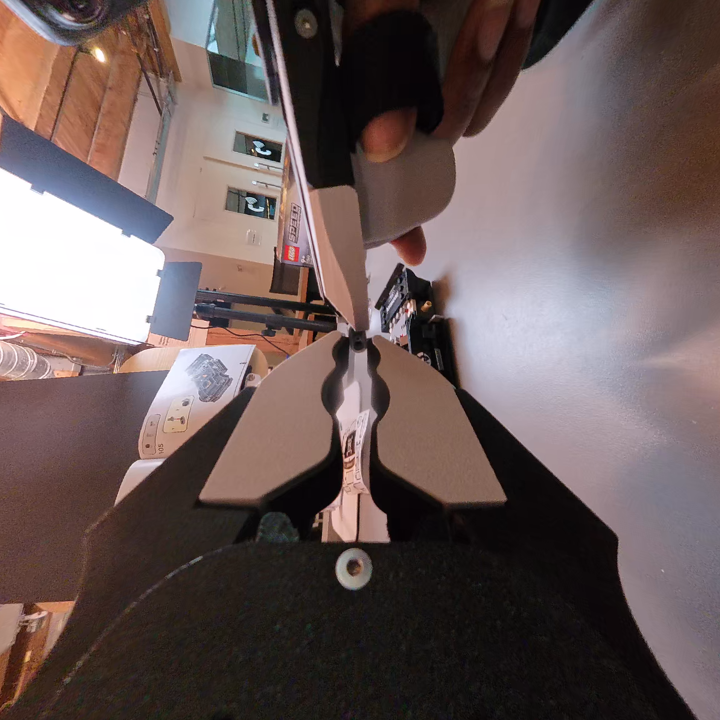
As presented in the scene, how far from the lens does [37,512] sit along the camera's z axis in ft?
1.246

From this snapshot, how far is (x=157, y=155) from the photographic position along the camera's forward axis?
14.665ft

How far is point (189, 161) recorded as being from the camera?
4.787 metres

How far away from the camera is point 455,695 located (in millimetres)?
38

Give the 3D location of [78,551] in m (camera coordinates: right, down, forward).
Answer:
(-0.328, 0.223, 0.355)

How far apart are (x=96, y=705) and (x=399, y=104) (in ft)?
0.450

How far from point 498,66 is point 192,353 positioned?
1.660ft

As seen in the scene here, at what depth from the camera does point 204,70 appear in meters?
4.843

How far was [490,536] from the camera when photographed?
0.058 m

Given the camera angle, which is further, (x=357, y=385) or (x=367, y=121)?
(x=357, y=385)

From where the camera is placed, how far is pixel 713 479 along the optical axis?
83 mm

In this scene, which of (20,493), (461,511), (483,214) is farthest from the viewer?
(20,493)

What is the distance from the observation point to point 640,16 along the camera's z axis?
0.112 m

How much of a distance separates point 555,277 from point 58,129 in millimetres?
5252

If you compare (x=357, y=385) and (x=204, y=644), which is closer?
(x=204, y=644)

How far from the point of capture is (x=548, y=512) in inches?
2.44

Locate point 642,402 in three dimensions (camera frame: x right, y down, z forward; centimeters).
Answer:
(9.4, 1.4, 10.1)

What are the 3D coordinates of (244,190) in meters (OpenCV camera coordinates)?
(-1.886, -2.794, 4.977)

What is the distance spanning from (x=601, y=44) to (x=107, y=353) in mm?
4455

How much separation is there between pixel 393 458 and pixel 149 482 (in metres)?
0.054

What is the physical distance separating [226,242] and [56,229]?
4.873 metres

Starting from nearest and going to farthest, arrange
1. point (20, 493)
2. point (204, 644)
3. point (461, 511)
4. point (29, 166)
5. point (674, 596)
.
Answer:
1. point (204, 644)
2. point (461, 511)
3. point (674, 596)
4. point (20, 493)
5. point (29, 166)
